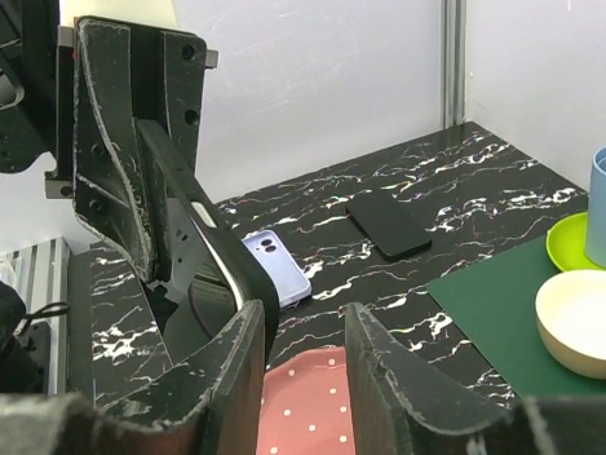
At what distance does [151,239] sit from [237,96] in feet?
2.06

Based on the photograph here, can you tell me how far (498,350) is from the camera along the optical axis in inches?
20.49

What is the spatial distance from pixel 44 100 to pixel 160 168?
6.48 inches

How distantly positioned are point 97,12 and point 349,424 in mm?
394

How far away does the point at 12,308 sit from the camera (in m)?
0.53

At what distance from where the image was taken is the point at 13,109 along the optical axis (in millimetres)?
319

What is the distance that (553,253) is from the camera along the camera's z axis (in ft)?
1.98

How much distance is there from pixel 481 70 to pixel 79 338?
0.75 metres

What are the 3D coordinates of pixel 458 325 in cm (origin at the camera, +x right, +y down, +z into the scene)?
(17.3, 10.9, 55.8)

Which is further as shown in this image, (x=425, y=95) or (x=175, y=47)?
(x=425, y=95)

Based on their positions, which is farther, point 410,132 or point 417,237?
point 410,132

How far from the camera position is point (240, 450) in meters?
0.10

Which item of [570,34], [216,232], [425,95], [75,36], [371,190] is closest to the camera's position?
[216,232]

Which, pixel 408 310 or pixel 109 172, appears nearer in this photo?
pixel 109 172

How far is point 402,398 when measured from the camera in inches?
3.00

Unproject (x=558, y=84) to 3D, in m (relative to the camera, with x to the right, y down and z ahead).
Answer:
(0.358, -0.200, 0.705)

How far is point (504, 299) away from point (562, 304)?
81 mm

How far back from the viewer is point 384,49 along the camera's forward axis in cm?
85.1

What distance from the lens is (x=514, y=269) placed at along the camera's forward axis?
61.1 centimetres

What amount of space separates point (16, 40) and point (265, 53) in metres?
0.53

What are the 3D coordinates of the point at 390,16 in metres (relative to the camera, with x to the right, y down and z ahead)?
(0.142, -0.341, 0.825)

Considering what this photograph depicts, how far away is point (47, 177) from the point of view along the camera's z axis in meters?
0.27

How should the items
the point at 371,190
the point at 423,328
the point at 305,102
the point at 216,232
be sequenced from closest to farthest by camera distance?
the point at 216,232, the point at 423,328, the point at 371,190, the point at 305,102
